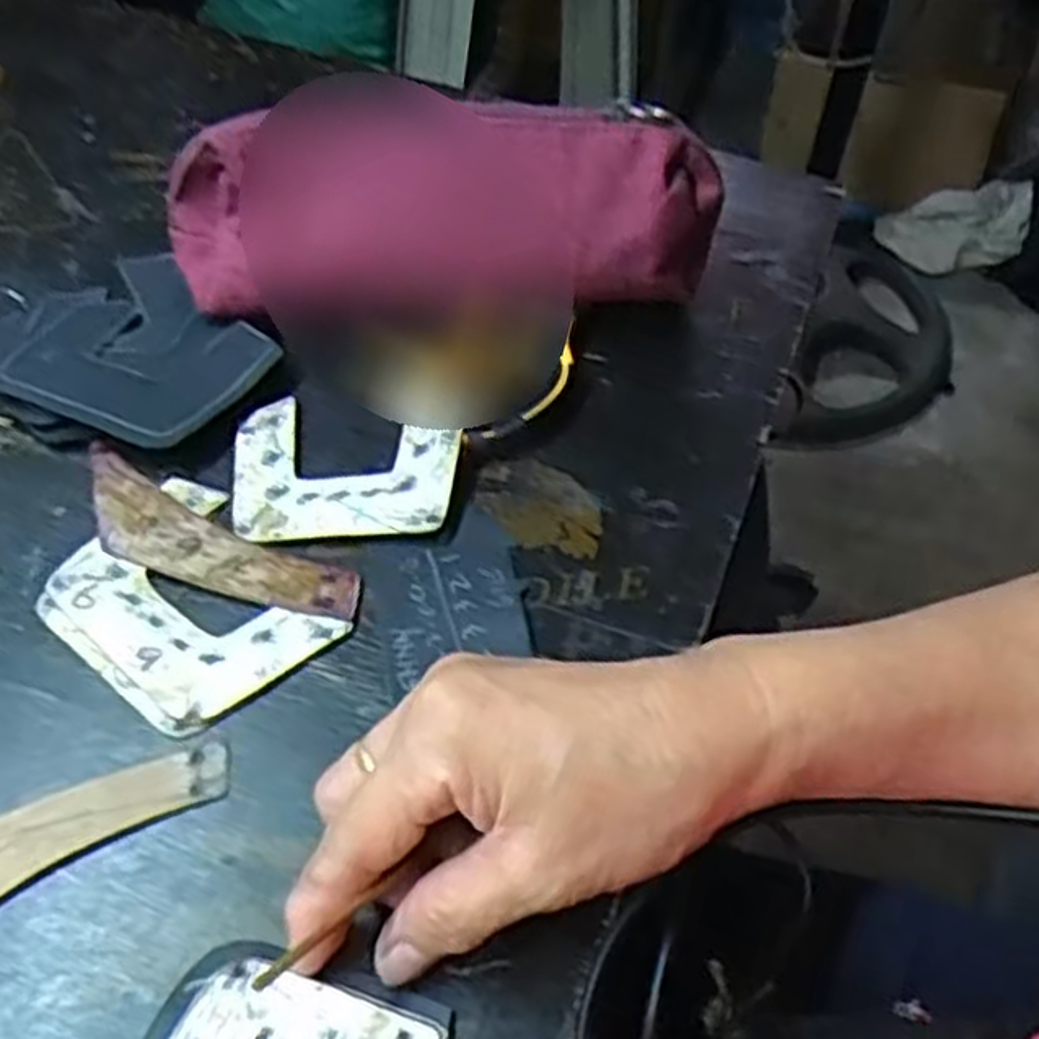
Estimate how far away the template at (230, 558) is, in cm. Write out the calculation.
Opposite edges: (92, 483), (355, 617)
Physical size ≈ 10.9 cm
Apparent size = √((355 − 92)² + (617 − 483)²) = 295 px
Focal length ≈ 1100 px
Depth = focal length × physical size / apparent size = 1100 × 10.9 / 295 = 40.6 cm
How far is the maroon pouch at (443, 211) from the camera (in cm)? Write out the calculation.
Opposite edges: (167, 200), (720, 176)
Physical size ≈ 23.9 cm
Apparent size = √((720 − 167)² + (200 − 176)²) = 554 px
Depth = focal length × physical size / apparent size = 1100 × 23.9 / 554 = 47.5 cm
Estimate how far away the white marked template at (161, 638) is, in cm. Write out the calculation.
Opposite edges: (93, 538), (249, 698)
Physical size ≈ 7.9 cm
Apparent size = √((249 − 93)² + (698 − 538)²) = 223 px
Depth = focal length × physical size / apparent size = 1100 × 7.9 / 223 = 39.0 cm
